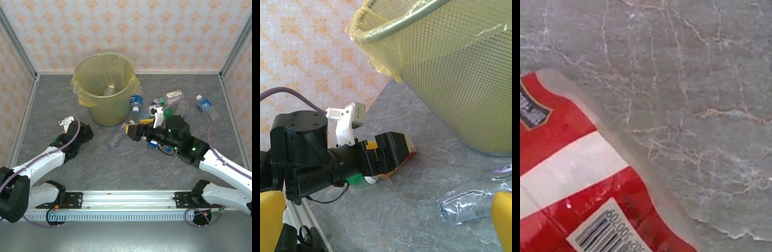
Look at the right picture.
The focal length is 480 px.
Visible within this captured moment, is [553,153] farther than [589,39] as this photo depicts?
No

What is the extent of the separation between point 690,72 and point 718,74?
0.037 ft

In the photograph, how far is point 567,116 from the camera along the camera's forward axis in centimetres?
9.7

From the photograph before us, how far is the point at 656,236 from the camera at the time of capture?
3.84 inches

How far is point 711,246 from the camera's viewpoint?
170mm

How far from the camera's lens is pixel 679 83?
0.595 feet

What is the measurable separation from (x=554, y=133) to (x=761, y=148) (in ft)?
0.351

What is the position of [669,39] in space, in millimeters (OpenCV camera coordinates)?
(9, -33, 184)

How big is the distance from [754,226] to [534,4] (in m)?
0.112

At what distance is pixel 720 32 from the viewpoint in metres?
0.191

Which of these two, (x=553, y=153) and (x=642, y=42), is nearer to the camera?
(x=553, y=153)

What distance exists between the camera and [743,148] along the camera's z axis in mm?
182

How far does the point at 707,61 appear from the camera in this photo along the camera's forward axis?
0.613ft

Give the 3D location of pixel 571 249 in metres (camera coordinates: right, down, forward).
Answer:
(-0.014, 0.023, 0.091)

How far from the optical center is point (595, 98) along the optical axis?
0.561ft

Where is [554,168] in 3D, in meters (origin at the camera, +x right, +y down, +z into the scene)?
(-0.018, 0.008, 0.092)

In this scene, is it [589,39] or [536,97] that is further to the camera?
[589,39]

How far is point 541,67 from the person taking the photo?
168mm

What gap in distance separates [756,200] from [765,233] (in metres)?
0.011

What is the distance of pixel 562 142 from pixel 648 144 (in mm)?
80
